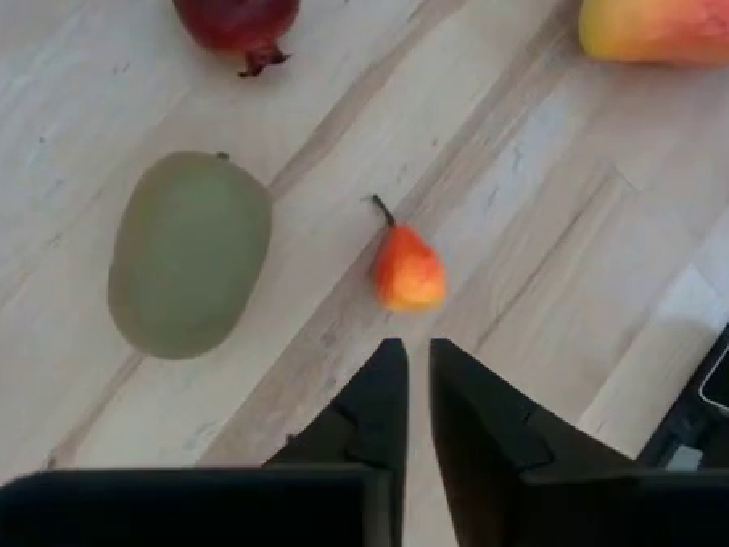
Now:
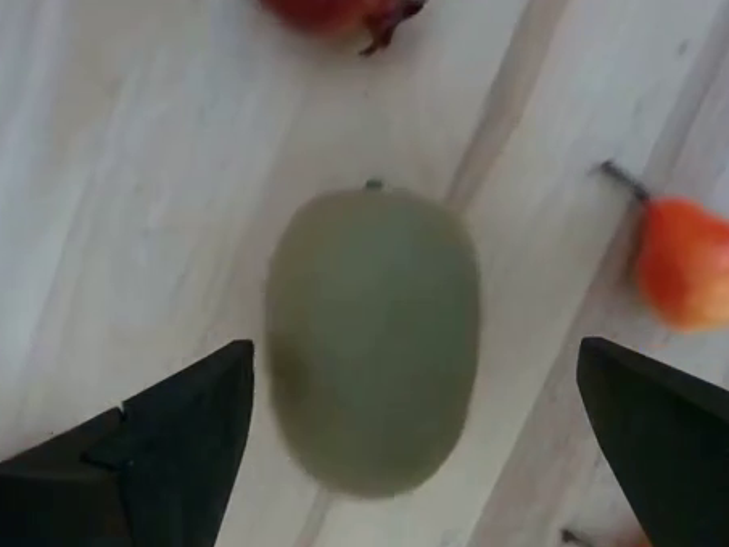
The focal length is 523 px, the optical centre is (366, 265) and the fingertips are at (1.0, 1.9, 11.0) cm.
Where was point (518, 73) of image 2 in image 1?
[336, 123]
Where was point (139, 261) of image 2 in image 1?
[27, 159]
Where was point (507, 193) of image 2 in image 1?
[310, 195]
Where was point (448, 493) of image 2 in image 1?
[216, 390]
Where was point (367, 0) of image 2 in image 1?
[252, 43]
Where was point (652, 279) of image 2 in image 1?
[381, 271]
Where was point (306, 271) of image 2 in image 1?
[156, 196]
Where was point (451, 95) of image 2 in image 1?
[291, 122]
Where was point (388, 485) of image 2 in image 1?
[172, 349]
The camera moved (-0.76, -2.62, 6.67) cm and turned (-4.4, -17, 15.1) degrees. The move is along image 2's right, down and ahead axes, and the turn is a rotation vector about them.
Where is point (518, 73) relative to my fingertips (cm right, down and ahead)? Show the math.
In image 1: (336, 123)
Lens distortion: small
With the camera's turn undone = (336, 123) rotated by (4.4, 17, -15.1) degrees = (449, 69)
Shift in x = 449 - 518 = -69 px
Pixels from centre = 449 - 366 = 83 px
Depth = (focal length × move right - pixels from centre × move ahead) / shift = (523 × (-0.76) - 83 × 6.67) / (-69) = (-397.48 - 553.61) / (-69) = -951.09 / (-69) = 13.8 cm
Right of the camera = (x - centre x) × depth / focal length = (518 - 366) × 13.8 / 523 = 4.0 cm
Down from the camera = (y - centre y) × depth / focal length = (73 - 265) × 13.8 / 523 = -5.1 cm
Offset = (right, down, depth) - fingertips = (4.0, -5.1, 13.8) - (1.0, 1.9, 11.0) = (3.0, -7.0, 2.8) cm
Between the fingers? no
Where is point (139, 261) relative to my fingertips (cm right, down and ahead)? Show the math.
In image 1: (27, 159)
Lens distortion: small
With the camera's turn undone = (27, 159) rotated by (4.4, 17, -15.1) degrees = (195, 196)
Shift in y = 196 - 261 = -65 px
Pixels from centre = 196 - 265 = -69 px
Depth = (focal length × move down - pixels from centre × move ahead) / shift = (523 × (-2.62) - (-69) × 6.67) / (-65) = (-1370.26 - (-460.23)) / (-65) = -910.03 / (-65) = 14.0 cm
Right of the camera = (x - centre x) × depth / focal length = (139 - 366) × 14.0 / 523 = -6.1 cm
Down from the camera = (y - centre y) × depth / focal length = (261 - 265) × 14.0 / 523 = -0.1 cm
Offset = (right, down, depth) - fingertips = (-6.1, -0.1, 14.0) - (1.0, 1.9, 11.0) = (-7.1, -2.0, 3.0) cm
Between the fingers? no
